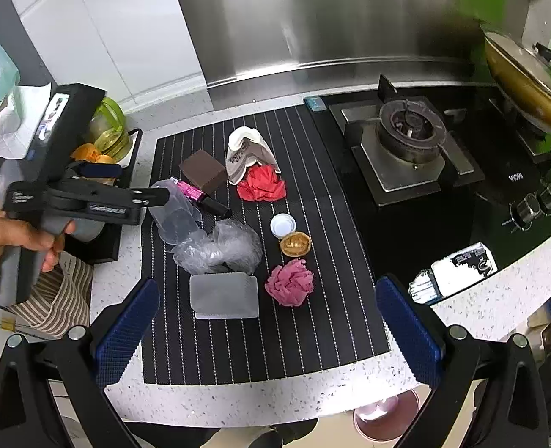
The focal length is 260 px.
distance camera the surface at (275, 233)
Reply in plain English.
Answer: From the lens, the surface at (275, 233) is about 33.2 cm away.
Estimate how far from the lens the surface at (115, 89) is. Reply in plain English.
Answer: In camera coordinates, the surface at (115, 89) has a depth of 39.2 cm.
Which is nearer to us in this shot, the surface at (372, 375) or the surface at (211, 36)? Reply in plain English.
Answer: Of the surface at (372, 375) and the surface at (211, 36), nearest the camera position is the surface at (372, 375).
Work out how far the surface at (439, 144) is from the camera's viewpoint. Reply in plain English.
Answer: Along the camera's viewing axis, the surface at (439, 144) is 32.4 cm out.
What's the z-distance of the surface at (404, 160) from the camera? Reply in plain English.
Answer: The distance from the camera to the surface at (404, 160) is 35.7 cm.
